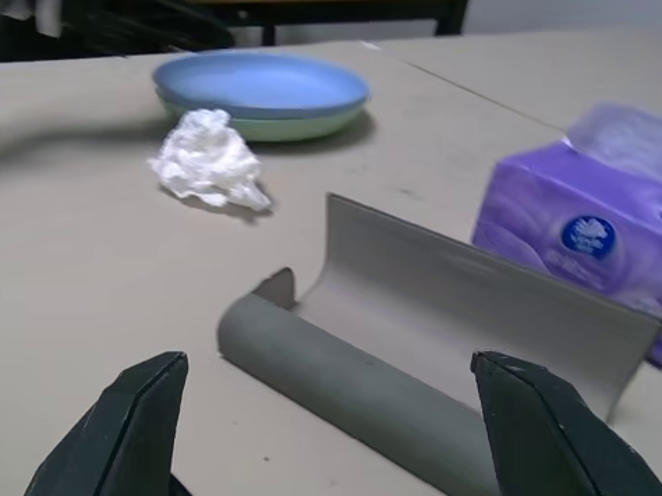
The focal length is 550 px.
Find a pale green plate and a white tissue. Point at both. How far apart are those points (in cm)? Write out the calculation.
Pale green plate: at (282, 128), depth ≈ 41.7 cm
White tissue: at (206, 163), depth ≈ 35.6 cm
Difference across the image ≈ 6.8 cm
Depth difference = 41.7 - 35.6 = 6.1 cm
Straight-line distance = sqrt(difference across the image^2 + depth difference^2) = sqrt(6.8^2 + 6.1^2) = 9.1 cm
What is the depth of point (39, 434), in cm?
21.2
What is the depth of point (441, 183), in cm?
41.7
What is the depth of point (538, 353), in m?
0.240
